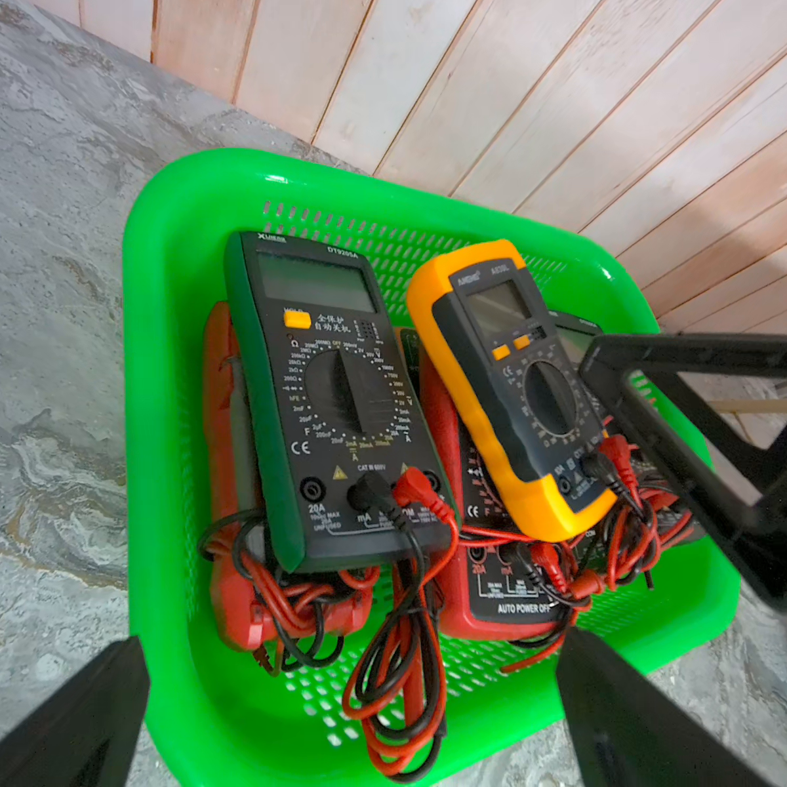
Question: Which should a helper touch first if told to work through the objects from right to left in this photo, the orange multimeter at pixel (488, 332) or the dark green multimeter at pixel (339, 419)?
Answer: the orange multimeter

Question: If a finger tracing straight across the picture must touch the dark green multimeter at pixel (339, 419) before the orange multimeter at pixel (488, 332), does it start from the right or left?
Answer: left

